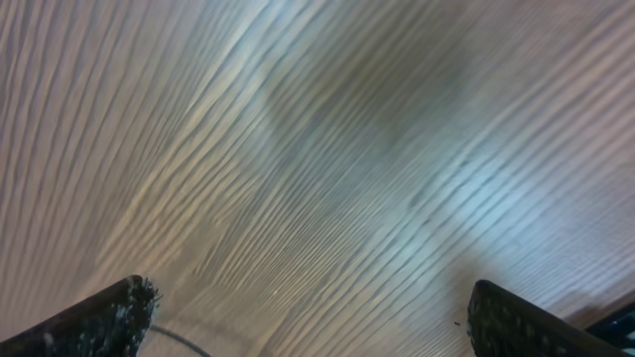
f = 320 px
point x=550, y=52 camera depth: 19.7 cm
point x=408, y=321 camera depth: 29.0 cm
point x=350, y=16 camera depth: 19.7 cm
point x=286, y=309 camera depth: 29.4 cm
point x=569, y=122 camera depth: 21.3 cm
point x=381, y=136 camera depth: 22.5 cm
